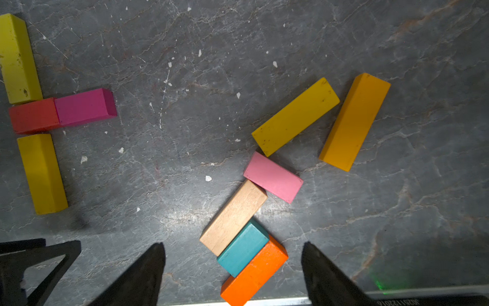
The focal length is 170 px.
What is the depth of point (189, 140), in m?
0.204
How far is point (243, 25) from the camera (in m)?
0.189
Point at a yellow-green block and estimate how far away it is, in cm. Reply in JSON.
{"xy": [36, 147], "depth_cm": 20.2}
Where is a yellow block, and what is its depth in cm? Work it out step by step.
Location: (318, 99)
Opposite edges: (259, 145), (332, 88)
Span in the image = sqrt((332 - 259)^2 + (145 - 88)^2) = 93 px
Actual span: about 9.2 cm
Distance from the camera = focal length * actual span / span in the image = 170 * 9.2 / 93 = 16.8 cm
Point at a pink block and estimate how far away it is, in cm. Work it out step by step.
Location: (263, 172)
Opposite edges: (249, 163), (297, 192)
Span in the image = sqrt((297 - 249)^2 + (192 - 163)^2) = 56 px
Actual span: about 6.0 cm
Distance from the camera = focal length * actual span / span in the image = 170 * 6.0 / 56 = 18.2 cm
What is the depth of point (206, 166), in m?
0.206
